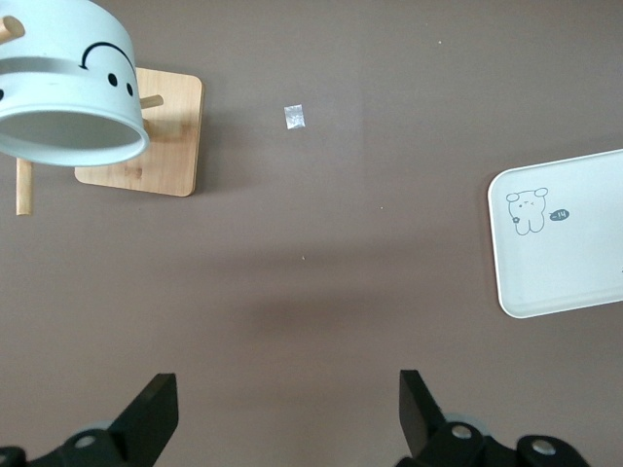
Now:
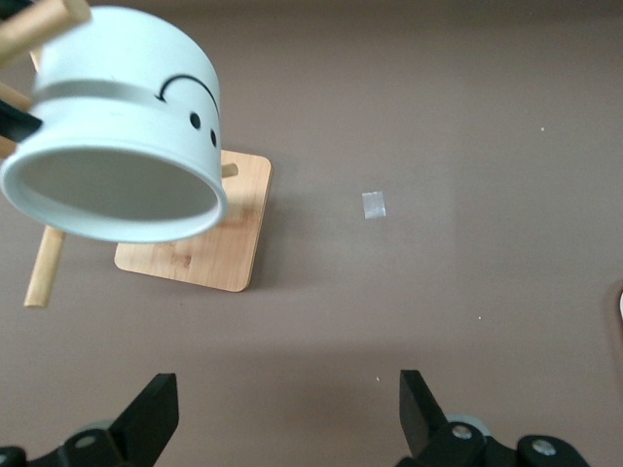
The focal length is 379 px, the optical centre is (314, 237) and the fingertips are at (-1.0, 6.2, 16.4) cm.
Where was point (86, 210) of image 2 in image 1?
[44, 144]
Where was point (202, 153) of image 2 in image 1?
[122, 104]
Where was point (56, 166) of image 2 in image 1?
[18, 119]
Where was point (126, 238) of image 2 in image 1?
[79, 164]
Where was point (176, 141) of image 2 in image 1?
[100, 99]
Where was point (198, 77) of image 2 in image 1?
[110, 41]
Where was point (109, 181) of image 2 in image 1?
[57, 123]
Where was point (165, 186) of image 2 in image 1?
[102, 124]
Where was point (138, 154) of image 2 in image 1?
[74, 112]
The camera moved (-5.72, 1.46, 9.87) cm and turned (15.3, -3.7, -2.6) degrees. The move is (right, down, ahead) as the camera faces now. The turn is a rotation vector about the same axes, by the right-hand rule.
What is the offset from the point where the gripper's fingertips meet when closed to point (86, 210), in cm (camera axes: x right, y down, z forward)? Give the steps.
Same point in image 1: (44, 144)
Lens distortion: small, but there's too little parallax to triangulate reliably
Depth ~ 20.2 cm
Right of the camera ~ -12.3 cm
Down from the camera ~ -1.5 cm
From the fingertips = (right, down, depth) - fingertips = (-12.3, -1.5, 20.2) - (-1.0, 6.2, 16.4) = (-11.3, -7.7, 3.8) cm
Between the fingers? no
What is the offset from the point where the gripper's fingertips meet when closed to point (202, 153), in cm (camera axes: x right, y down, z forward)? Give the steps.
Same point in image 1: (122, 104)
Lens distortion: small
With the camera's turn undone = (122, 104) rotated by (-15.3, 3.7, 2.6) degrees = (165, 205)
Disparity in y = 205 - 153 = 52 px
Pixels from centre = 205 - 237 = -32 px
Depth = (focal length * move down - pixels from centre * move ahead) / disparity = (379 * 1.46 - (-32) * 9.87) / 52 = (553.34 - (-315.84)) / 52 = 869.18 / 52 = 16.7 cm
Right of the camera = (x - centre x) * depth / focal length = (202 - 314) * 16.7 / 379 = -4.9 cm
Down from the camera = (y - centre y) * depth / focal length = (153 - 237) * 16.7 / 379 = -3.7 cm
From the fingertips = (right, down, depth) - fingertips = (-4.9, -3.7, 16.7) - (-1.0, 6.2, 16.4) = (-3.9, -9.9, 0.3) cm
Between the fingers? no
